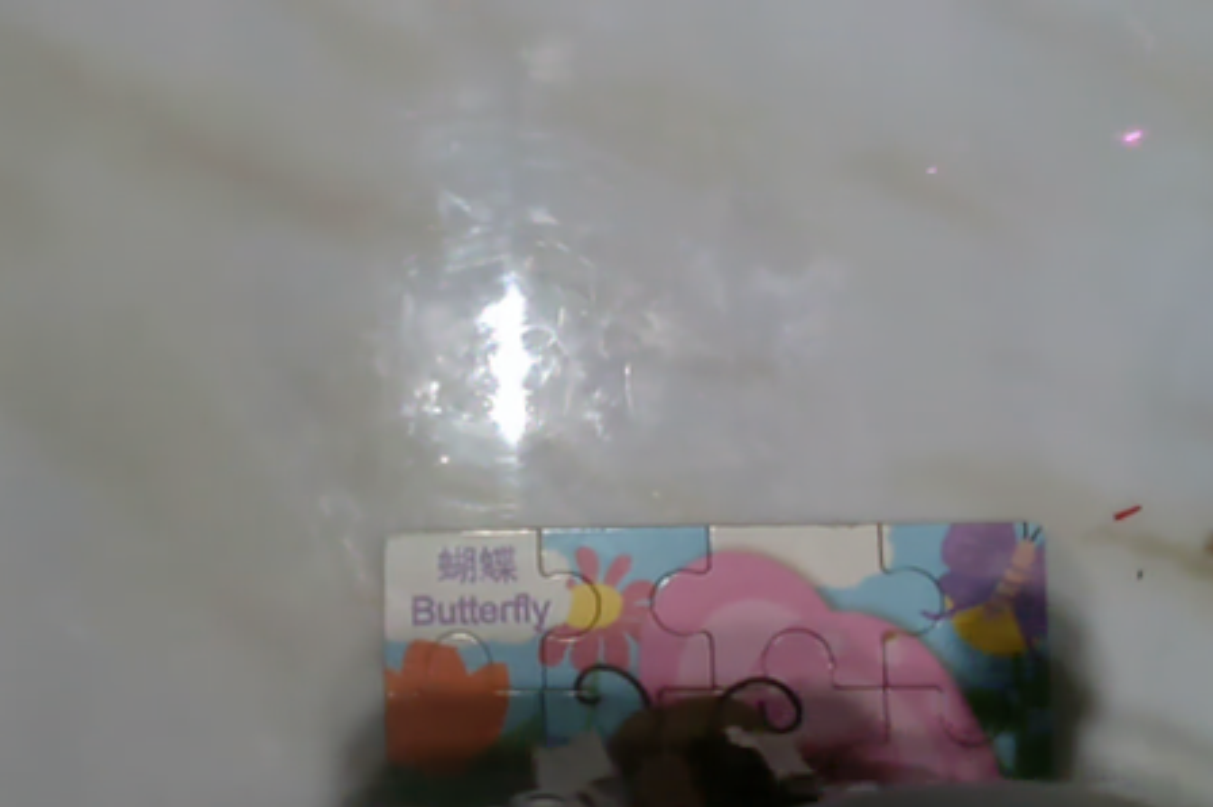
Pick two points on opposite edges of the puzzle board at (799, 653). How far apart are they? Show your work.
True span ≈ 12.1 cm
Edges: (385, 659), (1048, 650)
Span in pixels = √((1048 − 385)² + (659 − 650)²) = 663 px
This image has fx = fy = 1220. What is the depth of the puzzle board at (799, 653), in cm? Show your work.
Depth = focal length × true span / span in pixels = 1220 × 12.1 / 663 = 22.3 cm
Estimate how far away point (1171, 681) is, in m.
0.225
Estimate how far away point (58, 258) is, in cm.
23.2
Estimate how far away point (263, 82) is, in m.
0.233
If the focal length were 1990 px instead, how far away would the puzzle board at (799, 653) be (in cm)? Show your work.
Depth = focal length × true span / span in pixels = 1990 × 12.1 / 663 = 36.3 cm
